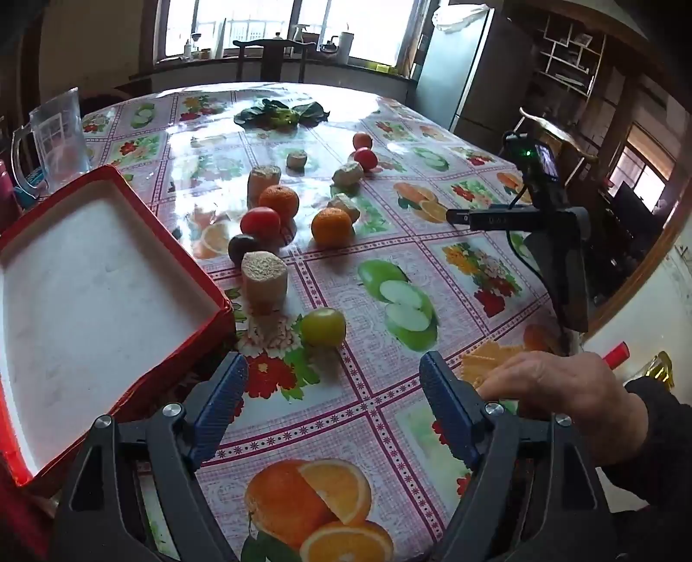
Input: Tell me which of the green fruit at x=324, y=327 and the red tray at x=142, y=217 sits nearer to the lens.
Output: the green fruit
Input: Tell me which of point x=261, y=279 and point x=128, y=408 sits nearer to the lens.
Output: point x=128, y=408
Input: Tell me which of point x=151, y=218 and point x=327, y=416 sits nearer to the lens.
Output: point x=327, y=416
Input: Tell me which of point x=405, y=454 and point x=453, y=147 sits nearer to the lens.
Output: point x=405, y=454
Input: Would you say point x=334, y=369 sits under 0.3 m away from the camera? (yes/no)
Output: yes
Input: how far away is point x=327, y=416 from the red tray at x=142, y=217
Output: 0.226 m
